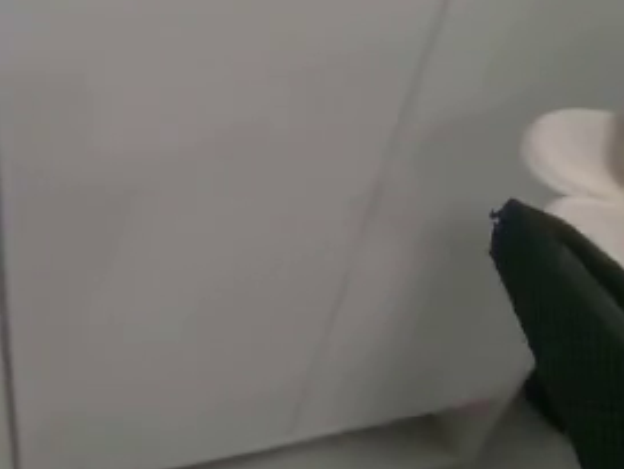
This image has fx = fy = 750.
From this vantage point, how far off is the spot at pixel <490, 335>?
approximately 58.6 cm

Guess how far the spot at pixel <373, 88> is from the lens.
approximately 36.1 cm

How far away does the spot at pixel <296, 17> sit from the point where this was shot?
approximately 31.3 cm

Which is the closer of the two, the spot at pixel <590, 56> or the spot at pixel <56, 140>?
the spot at pixel <56, 140>

